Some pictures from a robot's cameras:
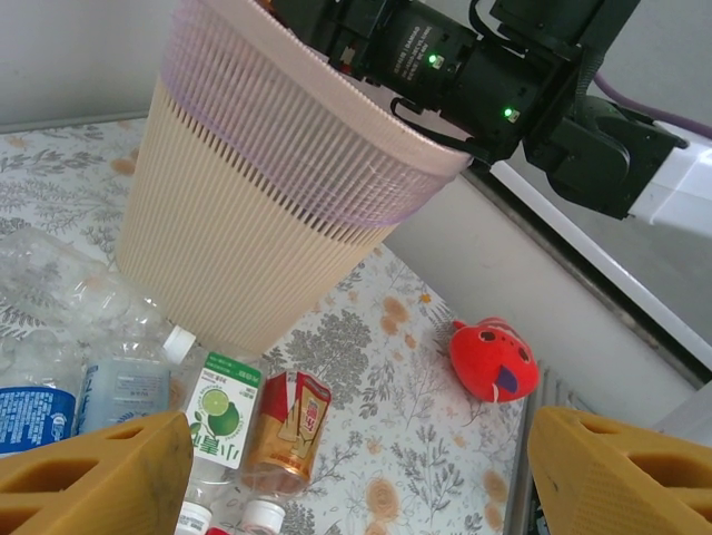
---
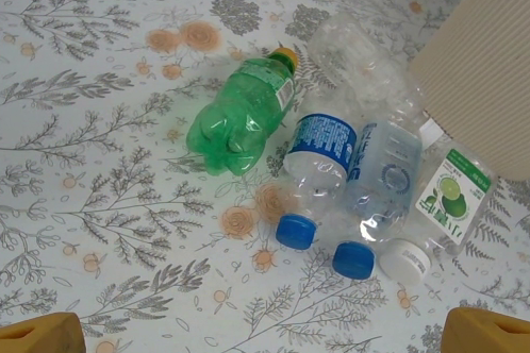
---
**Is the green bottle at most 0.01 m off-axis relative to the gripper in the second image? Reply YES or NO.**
NO

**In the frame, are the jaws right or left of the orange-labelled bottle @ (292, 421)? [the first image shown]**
right

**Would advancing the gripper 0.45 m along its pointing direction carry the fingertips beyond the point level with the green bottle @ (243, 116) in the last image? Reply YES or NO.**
YES

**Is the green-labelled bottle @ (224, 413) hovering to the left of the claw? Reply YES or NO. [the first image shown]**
YES

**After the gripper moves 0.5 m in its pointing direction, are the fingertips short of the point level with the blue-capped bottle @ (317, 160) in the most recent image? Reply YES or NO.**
NO

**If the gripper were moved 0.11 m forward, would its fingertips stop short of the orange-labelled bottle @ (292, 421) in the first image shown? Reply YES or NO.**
YES

